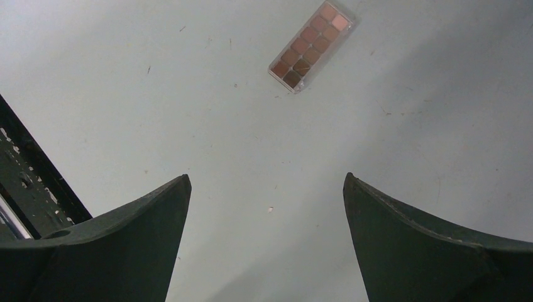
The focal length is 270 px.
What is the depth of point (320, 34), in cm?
37.1
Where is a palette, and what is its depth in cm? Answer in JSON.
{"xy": [296, 65], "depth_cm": 36.4}
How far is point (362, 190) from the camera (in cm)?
11.9
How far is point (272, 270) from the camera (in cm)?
35.2
